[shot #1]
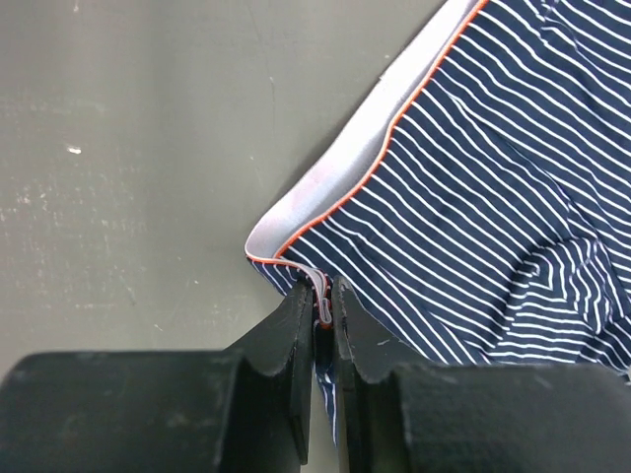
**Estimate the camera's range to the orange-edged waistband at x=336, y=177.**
approximately 17.7 cm

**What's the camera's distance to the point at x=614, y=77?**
approximately 20.0 cm

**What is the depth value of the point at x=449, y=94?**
approximately 17.9 cm

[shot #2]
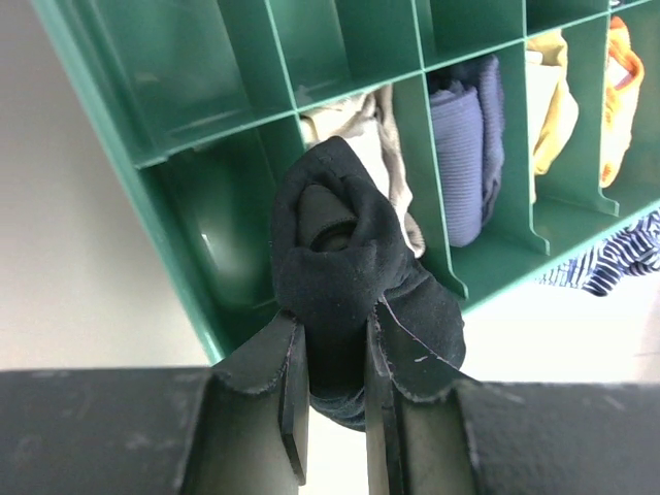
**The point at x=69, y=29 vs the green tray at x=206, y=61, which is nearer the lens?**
the point at x=69, y=29

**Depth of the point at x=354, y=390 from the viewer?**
approximately 11.6 cm

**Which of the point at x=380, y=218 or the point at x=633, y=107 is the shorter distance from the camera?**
the point at x=380, y=218

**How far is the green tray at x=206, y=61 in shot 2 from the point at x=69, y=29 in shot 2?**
approximately 9.1 cm

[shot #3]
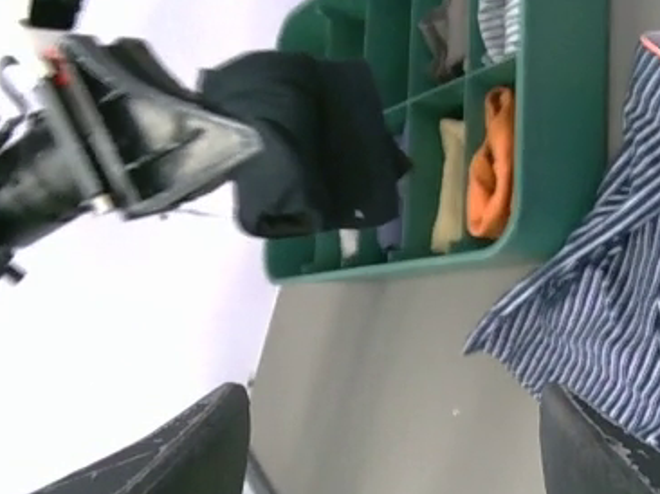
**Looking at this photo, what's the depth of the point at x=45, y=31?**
approximately 42.3 cm

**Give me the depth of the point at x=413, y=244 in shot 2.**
approximately 21.4 cm

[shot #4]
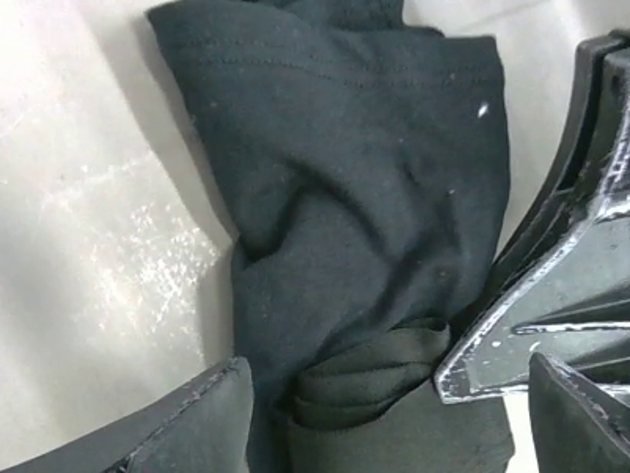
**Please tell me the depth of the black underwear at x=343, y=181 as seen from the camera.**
approximately 19.5 cm

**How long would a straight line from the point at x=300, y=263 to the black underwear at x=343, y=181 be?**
approximately 3.0 cm

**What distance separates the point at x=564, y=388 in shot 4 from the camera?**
approximately 11.2 cm

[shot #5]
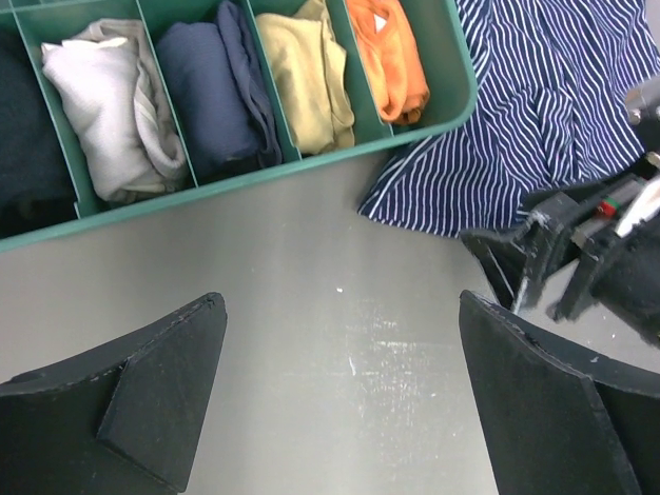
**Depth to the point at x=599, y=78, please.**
approximately 38.6 cm

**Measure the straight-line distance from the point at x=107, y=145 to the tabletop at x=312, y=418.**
approximately 23.3 cm

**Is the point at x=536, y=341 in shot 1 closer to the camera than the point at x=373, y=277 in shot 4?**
no

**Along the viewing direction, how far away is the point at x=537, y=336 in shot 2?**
approximately 38.4 cm

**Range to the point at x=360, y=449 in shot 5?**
approximately 32.3 cm

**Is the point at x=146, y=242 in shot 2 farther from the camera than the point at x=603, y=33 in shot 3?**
no

